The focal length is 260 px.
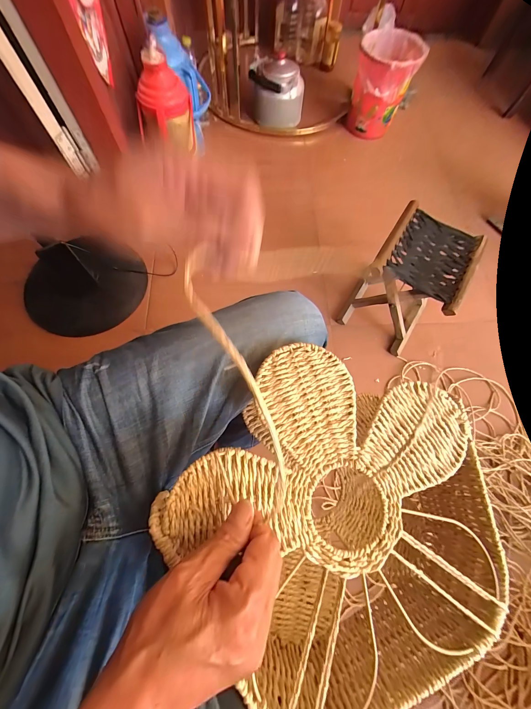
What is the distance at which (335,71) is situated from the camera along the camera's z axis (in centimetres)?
139.7

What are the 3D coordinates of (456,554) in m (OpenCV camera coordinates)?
(0.234, 0.245, 0.322)

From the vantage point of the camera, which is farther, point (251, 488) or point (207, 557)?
point (251, 488)

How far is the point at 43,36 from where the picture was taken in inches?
20.03

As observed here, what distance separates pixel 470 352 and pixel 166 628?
1015mm

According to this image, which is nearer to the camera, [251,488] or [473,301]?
[251,488]

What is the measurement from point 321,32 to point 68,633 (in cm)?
209.5

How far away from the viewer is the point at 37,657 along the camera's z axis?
0.23m

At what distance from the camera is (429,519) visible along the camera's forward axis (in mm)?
379

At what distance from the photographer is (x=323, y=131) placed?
1.19m

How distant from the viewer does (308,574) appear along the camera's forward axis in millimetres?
342

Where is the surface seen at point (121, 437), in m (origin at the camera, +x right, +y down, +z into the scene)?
(-0.173, 0.099, 0.317)

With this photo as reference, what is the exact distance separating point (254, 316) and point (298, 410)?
127 millimetres

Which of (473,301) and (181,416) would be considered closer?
(181,416)

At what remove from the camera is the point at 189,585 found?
0.18 meters

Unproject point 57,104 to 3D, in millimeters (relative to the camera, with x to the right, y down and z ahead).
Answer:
(-478, -574, 605)

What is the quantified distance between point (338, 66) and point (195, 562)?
2064 millimetres

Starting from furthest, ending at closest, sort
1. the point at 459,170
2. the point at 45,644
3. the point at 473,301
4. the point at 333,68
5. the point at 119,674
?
the point at 333,68, the point at 459,170, the point at 473,301, the point at 45,644, the point at 119,674

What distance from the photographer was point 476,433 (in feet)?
2.41

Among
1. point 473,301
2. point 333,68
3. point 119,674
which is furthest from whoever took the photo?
point 333,68

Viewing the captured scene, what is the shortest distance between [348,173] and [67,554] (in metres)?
1.37

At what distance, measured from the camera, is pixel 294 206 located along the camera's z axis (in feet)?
3.86

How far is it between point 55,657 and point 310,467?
28.2 centimetres
